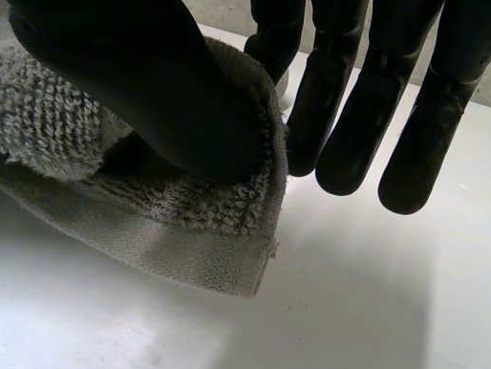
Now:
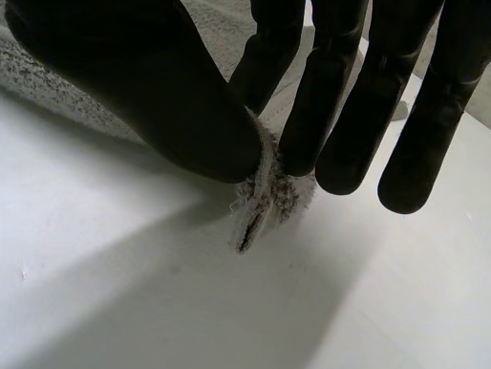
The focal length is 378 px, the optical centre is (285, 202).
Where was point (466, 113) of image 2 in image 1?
hidden
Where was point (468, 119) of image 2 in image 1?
hidden
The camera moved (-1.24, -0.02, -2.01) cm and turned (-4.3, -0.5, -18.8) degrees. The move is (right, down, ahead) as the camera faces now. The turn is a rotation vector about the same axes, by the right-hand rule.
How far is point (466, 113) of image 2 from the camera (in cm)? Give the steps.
Match in image 1: hidden, so can't triangulate
Depth ≈ 60.4 cm
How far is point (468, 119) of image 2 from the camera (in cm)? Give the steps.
Match in image 1: hidden, so can't triangulate
Depth ≈ 58.3 cm
